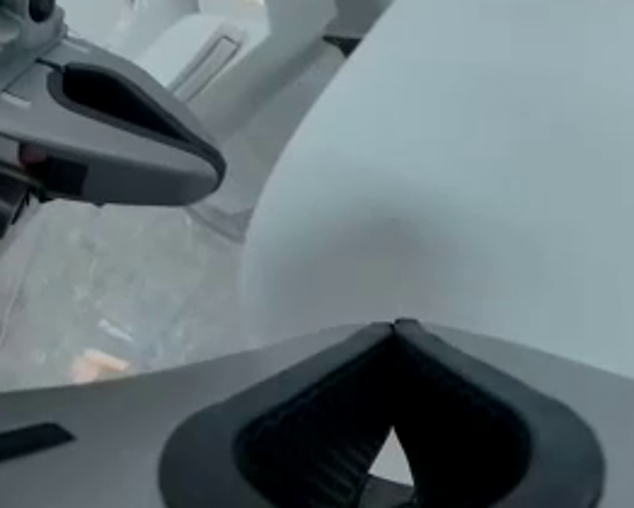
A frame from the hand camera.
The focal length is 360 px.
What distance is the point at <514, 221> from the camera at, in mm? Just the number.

221

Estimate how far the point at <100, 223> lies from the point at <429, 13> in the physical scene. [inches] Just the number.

61.8

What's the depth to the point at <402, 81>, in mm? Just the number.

319

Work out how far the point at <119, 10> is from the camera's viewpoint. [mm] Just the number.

1373

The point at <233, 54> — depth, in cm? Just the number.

74.8

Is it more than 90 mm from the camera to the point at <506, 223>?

yes

